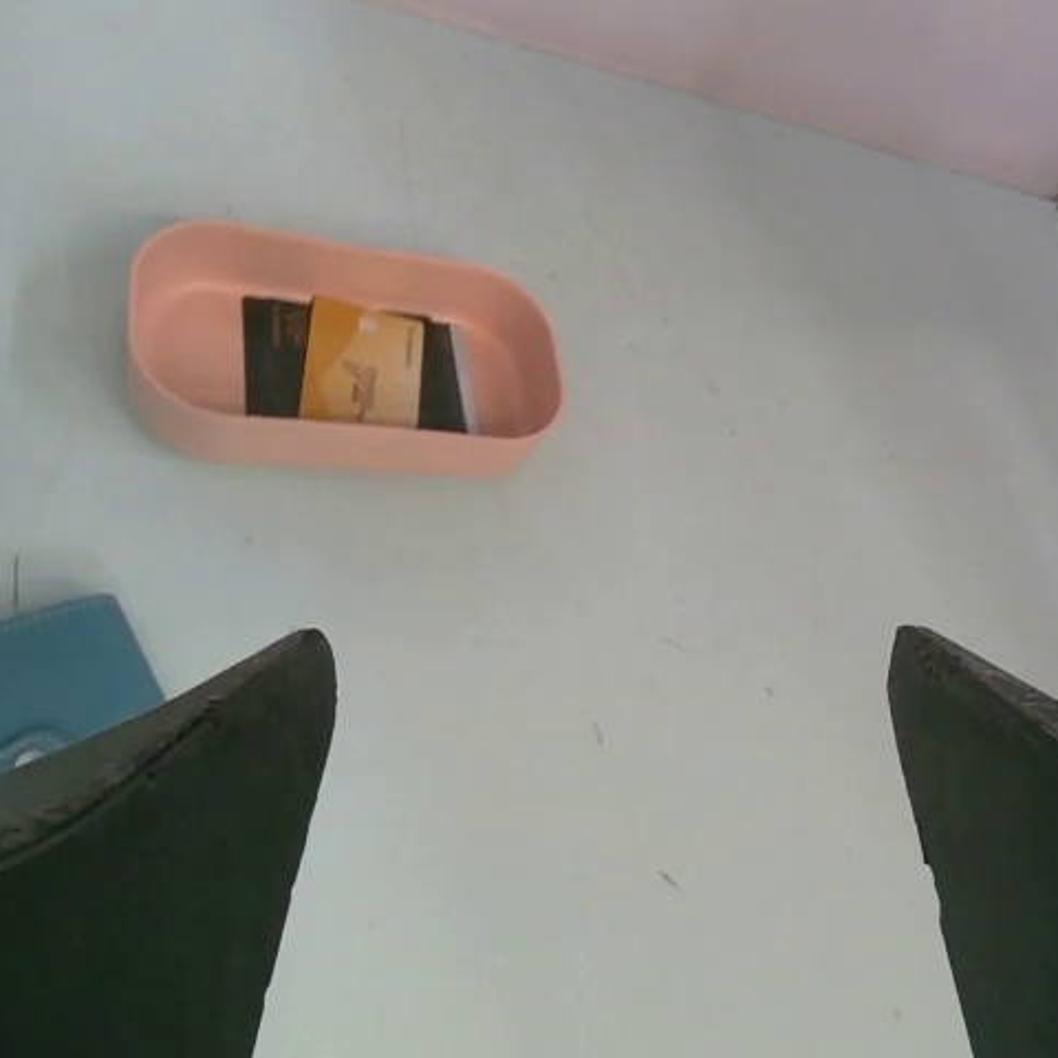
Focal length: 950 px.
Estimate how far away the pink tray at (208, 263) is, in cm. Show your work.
Actual span ≈ 19.1 cm
Opposite edges: (130, 336), (557, 362)
Span in the image = sqrt((557 - 130)^2 + (362 - 336)^2) = 428 px
Distance = focal length * actual span / span in the image = 950 * 19.1 / 428 = 42.4 cm
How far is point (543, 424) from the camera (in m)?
0.461
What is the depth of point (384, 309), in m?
0.470
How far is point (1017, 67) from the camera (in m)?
0.770
